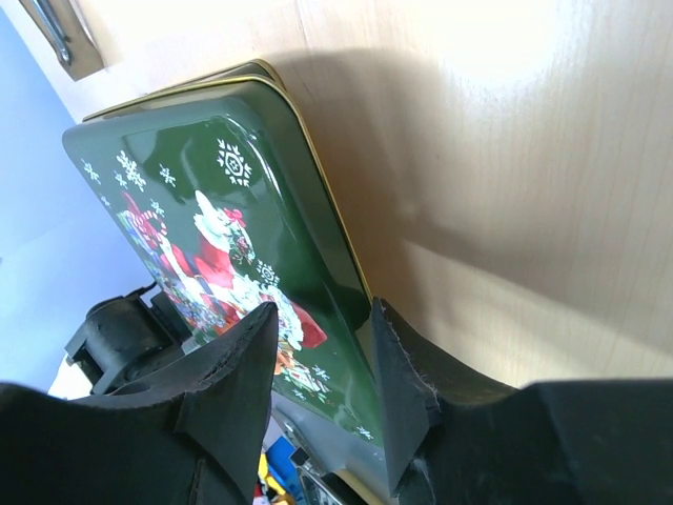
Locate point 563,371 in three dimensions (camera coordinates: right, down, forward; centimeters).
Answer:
(8.2, 4.2, 15.0)

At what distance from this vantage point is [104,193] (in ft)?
0.693

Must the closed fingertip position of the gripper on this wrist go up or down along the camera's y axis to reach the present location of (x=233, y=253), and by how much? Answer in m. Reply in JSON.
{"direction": "up", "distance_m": 0.020}

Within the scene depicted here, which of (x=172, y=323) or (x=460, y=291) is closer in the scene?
(x=460, y=291)

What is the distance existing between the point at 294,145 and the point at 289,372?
12.0cm

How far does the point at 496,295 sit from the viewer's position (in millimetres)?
151

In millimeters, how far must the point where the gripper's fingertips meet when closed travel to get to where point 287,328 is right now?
31

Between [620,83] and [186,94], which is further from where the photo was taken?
[186,94]

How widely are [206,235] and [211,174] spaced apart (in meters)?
0.037

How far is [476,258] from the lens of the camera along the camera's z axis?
0.148 metres

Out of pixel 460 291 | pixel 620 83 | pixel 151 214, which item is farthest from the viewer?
pixel 151 214

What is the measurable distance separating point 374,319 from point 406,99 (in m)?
0.069

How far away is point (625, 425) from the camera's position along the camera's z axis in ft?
0.103

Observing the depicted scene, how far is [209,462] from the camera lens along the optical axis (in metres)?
0.070

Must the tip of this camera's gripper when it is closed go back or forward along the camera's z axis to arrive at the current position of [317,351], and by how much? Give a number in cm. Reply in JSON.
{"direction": "forward", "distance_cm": 2.0}

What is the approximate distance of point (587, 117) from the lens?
0.094 metres

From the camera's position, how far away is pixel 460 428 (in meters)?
0.048

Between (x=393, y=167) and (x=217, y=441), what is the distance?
0.109 meters

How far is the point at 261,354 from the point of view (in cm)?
11.3

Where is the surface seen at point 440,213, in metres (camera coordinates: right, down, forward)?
(0.036, -0.015, 0.147)

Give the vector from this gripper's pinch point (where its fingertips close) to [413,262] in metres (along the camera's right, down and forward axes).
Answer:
(0.037, -0.016, 0.028)

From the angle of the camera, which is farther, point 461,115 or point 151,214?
point 151,214

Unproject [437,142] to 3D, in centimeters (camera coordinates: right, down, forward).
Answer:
(3.1, -3.5, 13.0)

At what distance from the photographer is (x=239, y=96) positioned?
114 mm

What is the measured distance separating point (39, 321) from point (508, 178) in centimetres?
75.6

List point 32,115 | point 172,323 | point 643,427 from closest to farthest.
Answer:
point 643,427 → point 172,323 → point 32,115

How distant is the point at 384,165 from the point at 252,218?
53mm
